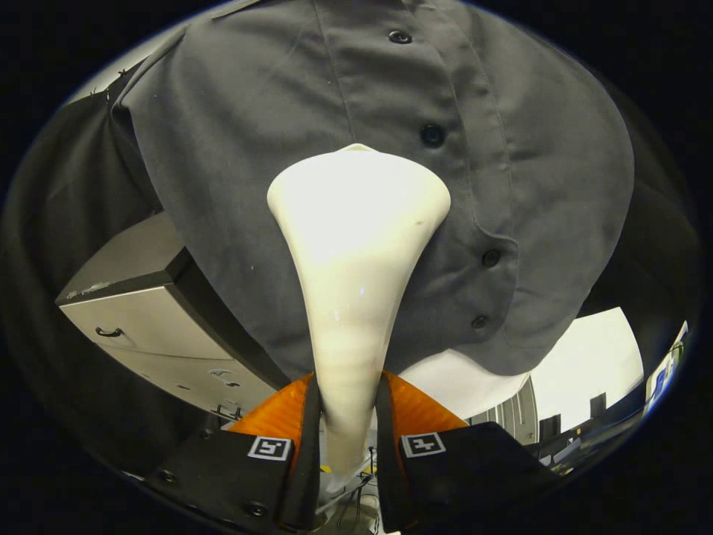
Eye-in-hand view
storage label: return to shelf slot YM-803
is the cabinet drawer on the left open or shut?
the drawer looks shut.
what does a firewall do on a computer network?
it filters network traffic and blocks connections that aren't allowed.
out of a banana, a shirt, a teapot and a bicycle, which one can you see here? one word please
shirt
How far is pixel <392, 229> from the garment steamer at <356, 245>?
21 millimetres
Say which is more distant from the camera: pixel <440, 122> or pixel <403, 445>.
pixel <440, 122>
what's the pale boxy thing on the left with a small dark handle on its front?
a cabinet with a drawer
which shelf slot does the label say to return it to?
it should go back to shelf slot YM-803.
